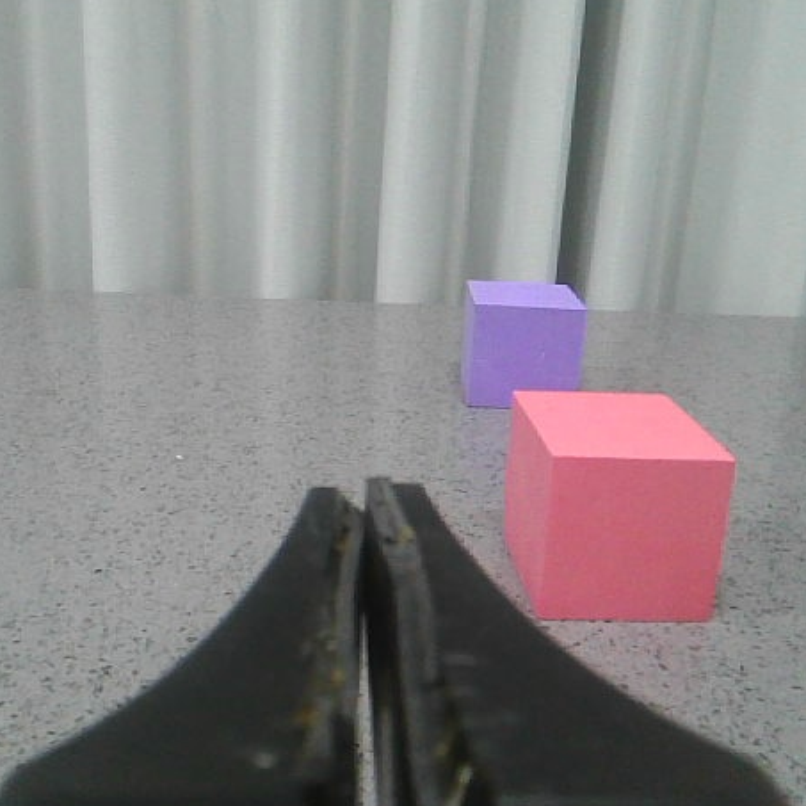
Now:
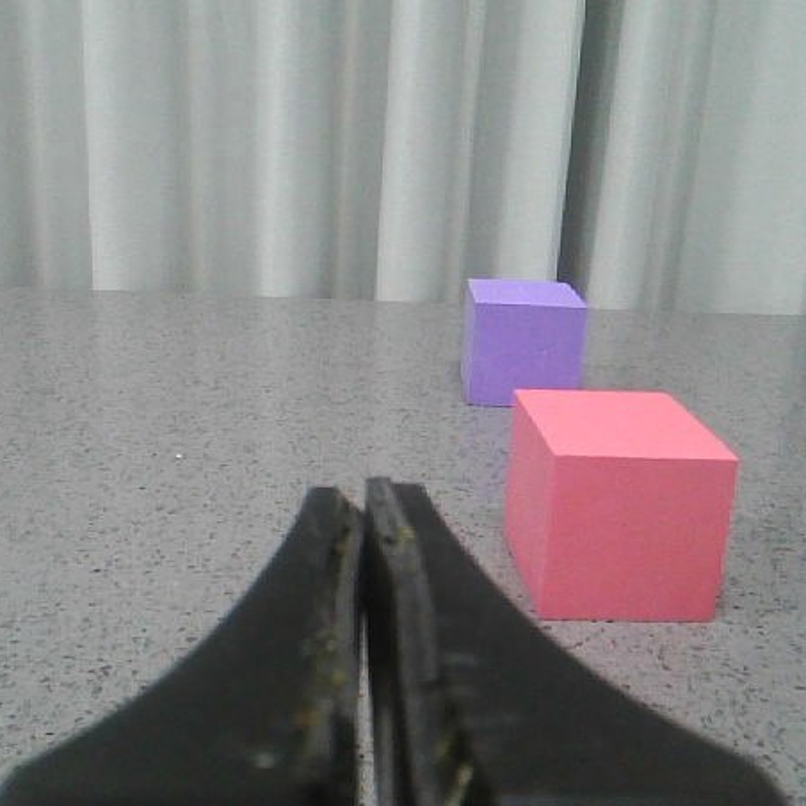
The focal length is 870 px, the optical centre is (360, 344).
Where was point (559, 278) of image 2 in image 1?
[558, 280]
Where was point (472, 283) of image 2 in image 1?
[471, 285]
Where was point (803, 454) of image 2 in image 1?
[801, 455]
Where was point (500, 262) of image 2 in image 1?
[500, 264]
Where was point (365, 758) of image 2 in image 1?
[365, 757]
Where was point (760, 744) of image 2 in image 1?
[756, 743]
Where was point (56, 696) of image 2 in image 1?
[57, 696]
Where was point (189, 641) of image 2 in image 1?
[190, 641]
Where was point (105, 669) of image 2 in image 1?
[106, 669]
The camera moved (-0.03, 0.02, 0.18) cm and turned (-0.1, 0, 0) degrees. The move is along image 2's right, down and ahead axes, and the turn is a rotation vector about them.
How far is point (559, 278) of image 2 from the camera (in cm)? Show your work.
In image 1: (558, 280)
Lens distortion: small
Corrected for the turn = (558, 280) rotated by (0.1, 0, 0) degrees = (558, 278)
Parallax in x = 558 - 559 = -1 px, too small to triangulate
Depth ≈ 73.8 cm
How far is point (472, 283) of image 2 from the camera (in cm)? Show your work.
In image 1: (471, 285)
Lens distortion: small
Corrected for the turn = (471, 285) rotated by (0.1, 0, 0) degrees = (471, 283)
Parallax in x = 471 - 472 = -1 px, too small to triangulate
Depth ≈ 51.2 cm
